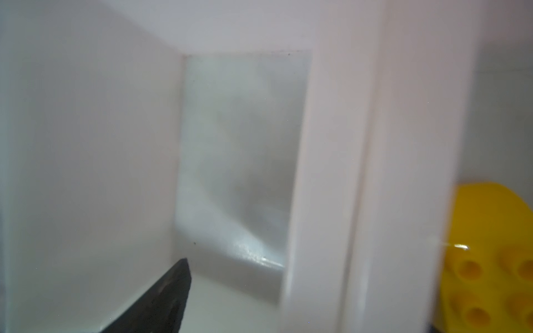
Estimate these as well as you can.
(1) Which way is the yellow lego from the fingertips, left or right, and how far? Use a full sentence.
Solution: The side offset from the fingertips to the yellow lego works out to 0.098 meters to the right.
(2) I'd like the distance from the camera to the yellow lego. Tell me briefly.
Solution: The yellow lego is at a depth of 0.083 meters.
